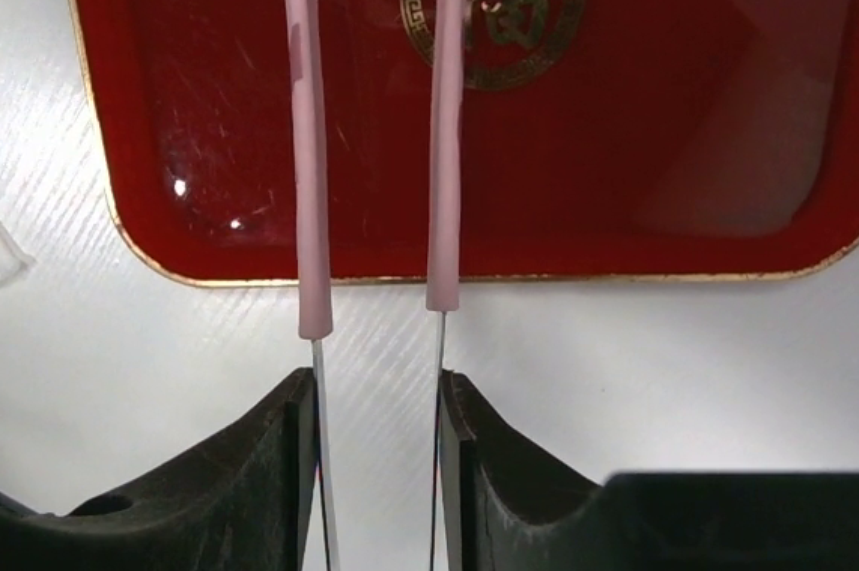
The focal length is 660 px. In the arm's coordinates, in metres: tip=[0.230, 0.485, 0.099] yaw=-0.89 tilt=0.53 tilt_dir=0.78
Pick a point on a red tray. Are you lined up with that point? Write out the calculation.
Red tray: at (692, 74)
Going straight down, the gripper lands at: (402, 289)
Error right in the picture ~ 0.089 m
Error up in the picture ~ 0.068 m
Picture right, in the arm's axes = (cos(yaw), sin(yaw)) = (cos(-0.89), sin(-0.89)) = (0.629, -0.777)
Picture up, in the arm's axes = (-sin(yaw), cos(yaw)) = (0.777, 0.629)
Move = error right * picture right + error up * picture up = 0.089 * (0.629, -0.777) + 0.068 * (0.777, 0.629) = (0.109, -0.026) m
Goal = tip + move = (0.230, 0.485) + (0.109, -0.026) = (0.339, 0.459) m
Distance to move = sqrt(0.109**2 + (-0.026)**2) = 0.112 m
Lined up (within 0.02 m)? 0.112 >= 0.02, so no
